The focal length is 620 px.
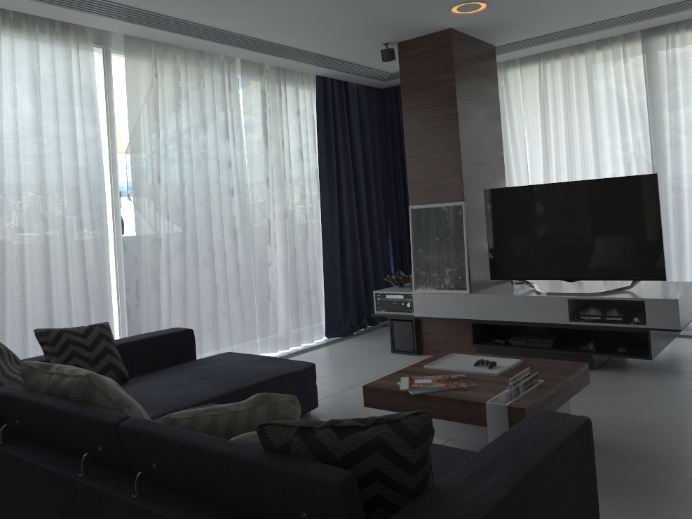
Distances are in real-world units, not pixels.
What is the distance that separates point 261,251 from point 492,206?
199cm

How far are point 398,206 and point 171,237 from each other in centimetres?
289

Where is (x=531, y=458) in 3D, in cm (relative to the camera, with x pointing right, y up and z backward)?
(46, -49, -160)

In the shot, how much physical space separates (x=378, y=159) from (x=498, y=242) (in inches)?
91.1

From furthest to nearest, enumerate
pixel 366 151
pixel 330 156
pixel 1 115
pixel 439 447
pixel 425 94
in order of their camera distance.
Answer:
pixel 366 151
pixel 330 156
pixel 425 94
pixel 1 115
pixel 439 447

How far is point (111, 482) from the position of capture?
1.80m

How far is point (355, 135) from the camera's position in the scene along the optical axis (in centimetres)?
635

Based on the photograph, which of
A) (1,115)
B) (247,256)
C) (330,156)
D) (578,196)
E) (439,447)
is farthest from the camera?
(330,156)

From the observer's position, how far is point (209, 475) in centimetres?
158

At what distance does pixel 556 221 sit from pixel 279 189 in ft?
7.88

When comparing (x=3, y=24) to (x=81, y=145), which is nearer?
(x=3, y=24)

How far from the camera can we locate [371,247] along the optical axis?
6641mm

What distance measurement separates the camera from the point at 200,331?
4.83 m

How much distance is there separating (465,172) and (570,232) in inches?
35.3

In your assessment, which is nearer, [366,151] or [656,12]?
[656,12]

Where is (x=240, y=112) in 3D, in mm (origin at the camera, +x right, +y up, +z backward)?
(-901, 1247, -5171)

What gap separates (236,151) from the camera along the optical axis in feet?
17.0

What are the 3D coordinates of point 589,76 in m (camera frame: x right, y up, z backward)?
(2.19, 1.64, -5.45)

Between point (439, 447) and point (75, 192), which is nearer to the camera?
point (439, 447)

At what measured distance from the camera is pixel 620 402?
3569 mm

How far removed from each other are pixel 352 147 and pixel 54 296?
132 inches

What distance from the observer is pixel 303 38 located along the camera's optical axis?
15.3 ft

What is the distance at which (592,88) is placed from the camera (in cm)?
544
